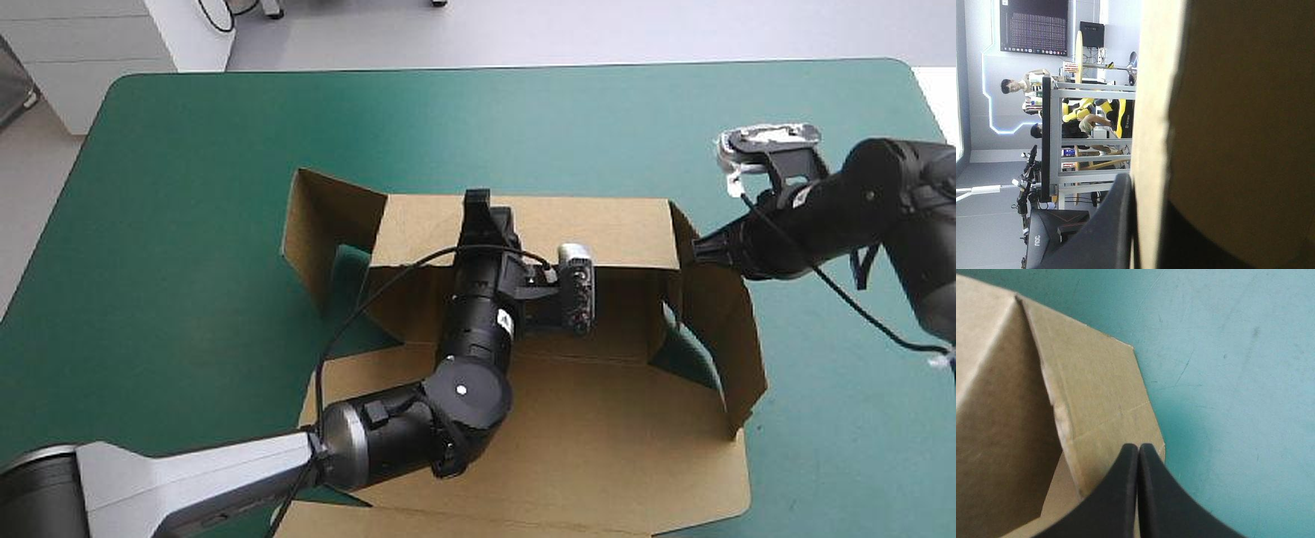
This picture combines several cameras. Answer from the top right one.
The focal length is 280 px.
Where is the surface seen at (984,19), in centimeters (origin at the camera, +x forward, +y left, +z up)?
(508.4, 269.0, 184.2)

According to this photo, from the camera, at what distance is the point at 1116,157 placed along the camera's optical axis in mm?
2957

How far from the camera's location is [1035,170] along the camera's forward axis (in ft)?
7.02

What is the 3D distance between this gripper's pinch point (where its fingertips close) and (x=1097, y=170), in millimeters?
1885

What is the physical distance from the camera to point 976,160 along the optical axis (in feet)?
17.55

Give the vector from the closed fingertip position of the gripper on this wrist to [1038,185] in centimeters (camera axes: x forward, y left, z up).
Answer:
(184.4, 67.1, -42.8)

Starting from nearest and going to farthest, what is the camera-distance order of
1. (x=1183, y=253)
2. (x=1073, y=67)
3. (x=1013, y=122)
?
(x=1183, y=253) < (x=1073, y=67) < (x=1013, y=122)

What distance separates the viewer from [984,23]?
509.8 cm

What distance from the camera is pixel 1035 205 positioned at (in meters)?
1.96

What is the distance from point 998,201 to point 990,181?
0.53 meters

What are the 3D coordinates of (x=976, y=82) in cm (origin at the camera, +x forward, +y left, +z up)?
(526.7, 294.6, 72.6)

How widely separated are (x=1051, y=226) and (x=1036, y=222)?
102 millimetres

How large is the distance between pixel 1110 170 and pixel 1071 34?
4253 mm

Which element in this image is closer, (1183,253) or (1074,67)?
(1183,253)

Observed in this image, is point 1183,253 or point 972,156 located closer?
point 1183,253

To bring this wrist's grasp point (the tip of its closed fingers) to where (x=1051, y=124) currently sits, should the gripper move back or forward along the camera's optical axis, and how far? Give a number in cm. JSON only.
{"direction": "forward", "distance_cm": 160.4}

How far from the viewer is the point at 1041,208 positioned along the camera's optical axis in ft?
6.59

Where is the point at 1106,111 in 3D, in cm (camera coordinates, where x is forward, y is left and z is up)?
(360.5, 35.6, 11.6)

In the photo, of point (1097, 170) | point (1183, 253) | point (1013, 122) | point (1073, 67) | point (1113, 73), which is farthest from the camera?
point (1013, 122)

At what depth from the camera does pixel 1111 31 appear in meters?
4.72

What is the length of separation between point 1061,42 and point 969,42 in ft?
5.28

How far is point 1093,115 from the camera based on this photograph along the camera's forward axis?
11.942 ft

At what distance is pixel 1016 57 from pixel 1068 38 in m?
1.06

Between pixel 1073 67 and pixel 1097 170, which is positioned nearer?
pixel 1097 170

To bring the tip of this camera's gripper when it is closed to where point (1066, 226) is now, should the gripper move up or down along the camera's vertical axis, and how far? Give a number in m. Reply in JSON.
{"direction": "down", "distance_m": 0.571}

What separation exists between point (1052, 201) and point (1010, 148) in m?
4.21

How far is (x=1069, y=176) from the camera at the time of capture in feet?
6.07
